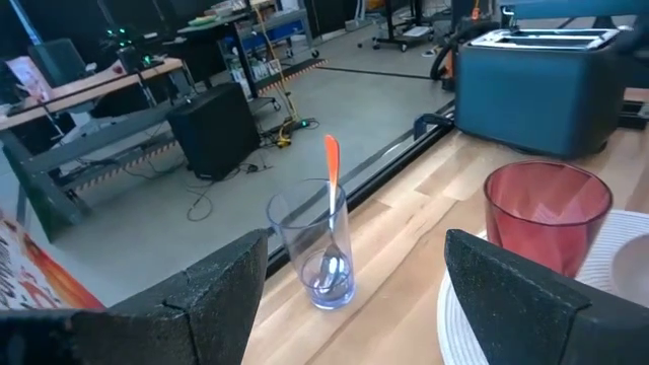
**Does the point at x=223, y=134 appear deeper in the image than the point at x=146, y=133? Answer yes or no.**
No.

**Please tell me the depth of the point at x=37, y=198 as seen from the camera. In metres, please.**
2.39 m.

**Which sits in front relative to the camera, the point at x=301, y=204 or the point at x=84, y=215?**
The point at x=301, y=204.

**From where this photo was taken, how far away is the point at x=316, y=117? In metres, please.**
3.23 m.

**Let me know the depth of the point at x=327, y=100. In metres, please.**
3.52 m.

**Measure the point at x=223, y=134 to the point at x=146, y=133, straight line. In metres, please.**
1.32 m.

